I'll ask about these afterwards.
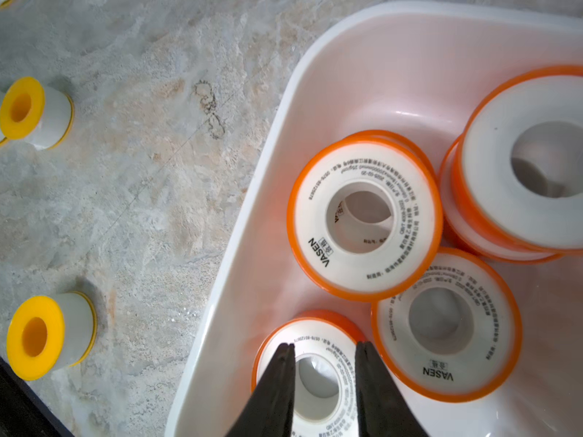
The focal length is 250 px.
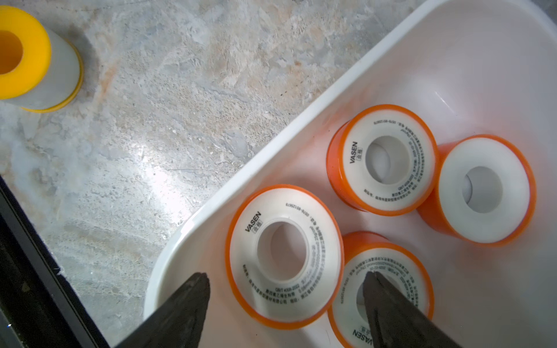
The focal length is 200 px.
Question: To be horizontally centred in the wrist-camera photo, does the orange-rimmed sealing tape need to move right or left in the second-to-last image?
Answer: left

